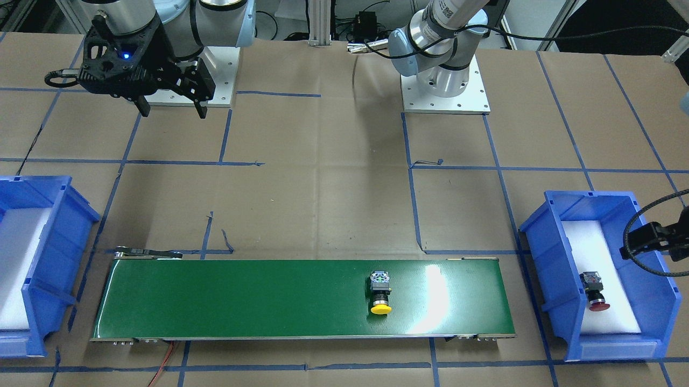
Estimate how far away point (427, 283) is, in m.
0.764
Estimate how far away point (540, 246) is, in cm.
83.7
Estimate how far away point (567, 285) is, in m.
0.747
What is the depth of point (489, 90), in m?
1.137
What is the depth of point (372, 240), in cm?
87.3
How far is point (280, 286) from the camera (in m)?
0.744
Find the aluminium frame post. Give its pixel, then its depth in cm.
(320, 11), 108.8 cm
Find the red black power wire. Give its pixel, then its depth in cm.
(167, 358), 72.7 cm
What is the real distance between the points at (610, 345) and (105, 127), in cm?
127.2
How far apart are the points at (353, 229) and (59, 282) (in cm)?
60.9
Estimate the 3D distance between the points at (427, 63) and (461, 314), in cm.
58.5
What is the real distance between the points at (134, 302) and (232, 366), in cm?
22.4
